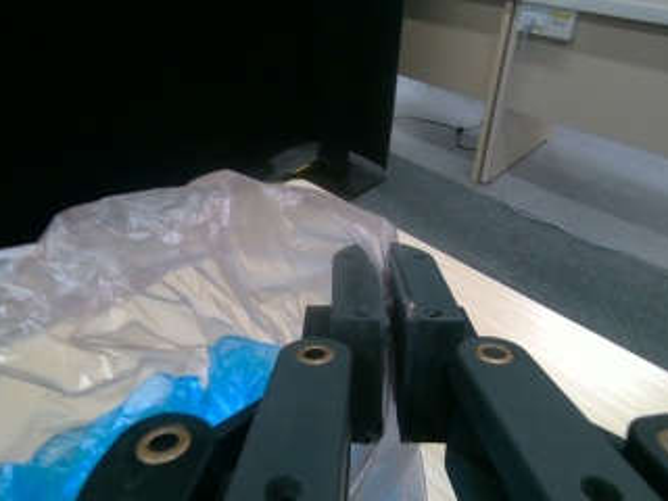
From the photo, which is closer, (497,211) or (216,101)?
(216,101)

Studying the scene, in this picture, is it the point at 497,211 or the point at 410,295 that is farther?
the point at 497,211

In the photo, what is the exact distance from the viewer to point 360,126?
1611mm

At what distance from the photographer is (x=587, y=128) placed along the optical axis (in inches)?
58.93

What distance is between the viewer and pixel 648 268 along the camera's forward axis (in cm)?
144.7

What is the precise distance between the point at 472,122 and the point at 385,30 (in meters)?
1.036

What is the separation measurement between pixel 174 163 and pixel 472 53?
43.83 inches

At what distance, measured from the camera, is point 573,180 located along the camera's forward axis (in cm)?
184.3

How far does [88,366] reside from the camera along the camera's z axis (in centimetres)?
16.9

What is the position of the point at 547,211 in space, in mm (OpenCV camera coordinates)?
(799, -144, 1682)

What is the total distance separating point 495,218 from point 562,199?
0.314 m

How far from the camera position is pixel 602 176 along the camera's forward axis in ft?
6.099

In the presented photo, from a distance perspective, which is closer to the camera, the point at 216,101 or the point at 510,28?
the point at 216,101

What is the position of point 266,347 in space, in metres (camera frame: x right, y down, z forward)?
(-0.025, 0.035, 0.165)

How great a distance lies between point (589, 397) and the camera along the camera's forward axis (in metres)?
0.407

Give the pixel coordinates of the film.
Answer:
(155, 272)

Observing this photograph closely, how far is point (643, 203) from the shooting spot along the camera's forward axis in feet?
5.624

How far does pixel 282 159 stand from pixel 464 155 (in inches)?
31.63
